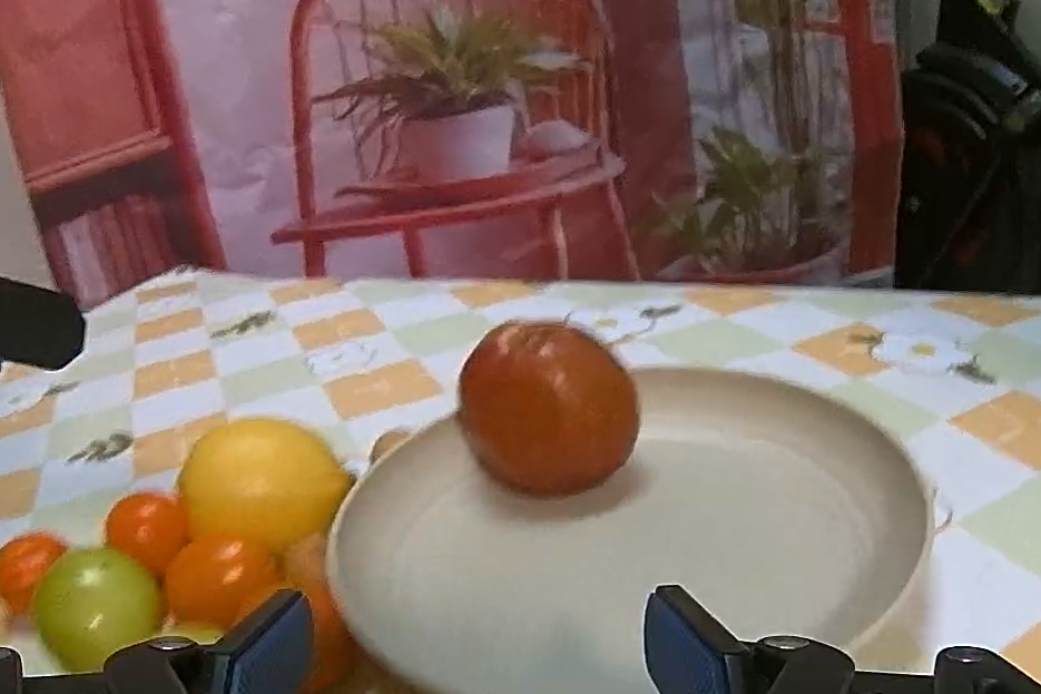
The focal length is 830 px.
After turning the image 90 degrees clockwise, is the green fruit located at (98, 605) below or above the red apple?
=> Above.
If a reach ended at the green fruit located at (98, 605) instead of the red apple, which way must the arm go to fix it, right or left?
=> Right.
